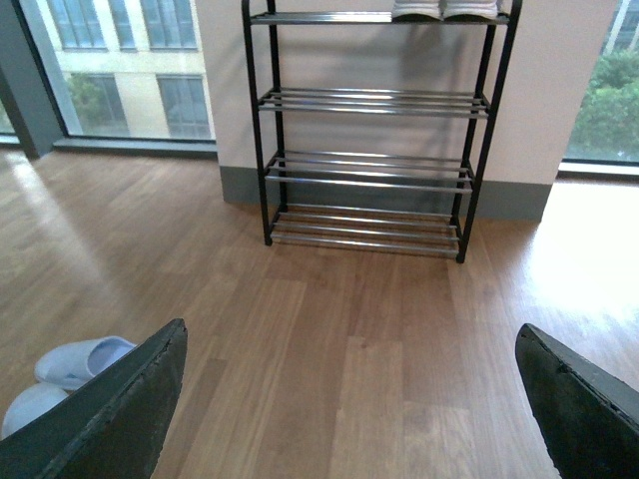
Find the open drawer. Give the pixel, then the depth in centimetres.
no open drawer in this image
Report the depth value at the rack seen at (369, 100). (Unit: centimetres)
97.4 cm
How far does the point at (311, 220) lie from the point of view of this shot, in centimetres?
117.1 cm
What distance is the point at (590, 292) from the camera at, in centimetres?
87.6 cm
